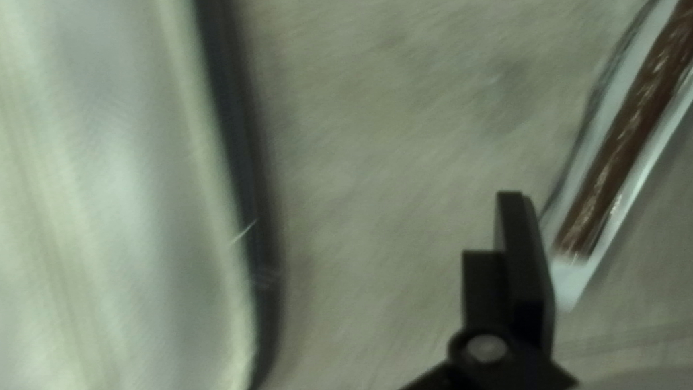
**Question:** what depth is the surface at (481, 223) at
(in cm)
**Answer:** 24.6

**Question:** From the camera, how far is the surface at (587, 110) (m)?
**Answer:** 0.233

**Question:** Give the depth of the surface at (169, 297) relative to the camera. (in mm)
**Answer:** 222

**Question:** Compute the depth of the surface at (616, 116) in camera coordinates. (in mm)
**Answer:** 234

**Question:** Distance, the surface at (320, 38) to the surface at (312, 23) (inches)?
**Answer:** 0.2

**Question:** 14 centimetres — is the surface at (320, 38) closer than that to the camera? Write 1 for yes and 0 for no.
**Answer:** 0

